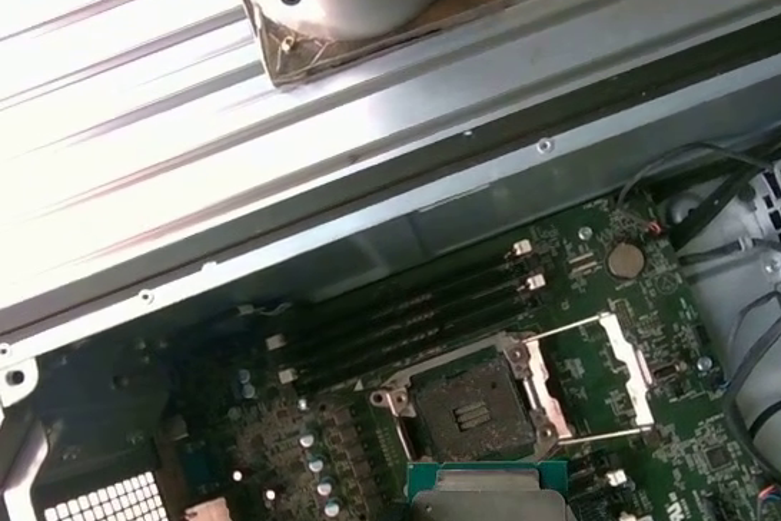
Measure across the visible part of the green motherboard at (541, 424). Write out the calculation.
Physical size ≈ 28.0 cm
Opposite edges: (240, 507), (722, 375)
Size in pixels = sqrt((722 - 240)^2 + (507 - 375)^2) = 500 px
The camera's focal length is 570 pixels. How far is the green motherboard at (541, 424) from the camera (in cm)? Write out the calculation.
Depth = focal length * physical size / size in pixels = 570 * 28.0 / 500 = 31.9 cm
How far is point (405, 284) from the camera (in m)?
0.330
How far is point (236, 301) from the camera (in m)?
0.275
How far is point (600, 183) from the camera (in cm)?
30.7
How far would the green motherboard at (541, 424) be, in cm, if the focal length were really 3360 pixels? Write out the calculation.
Depth = focal length * physical size / size in pixels = 3360 * 28.0 / 500 = 188.2 cm
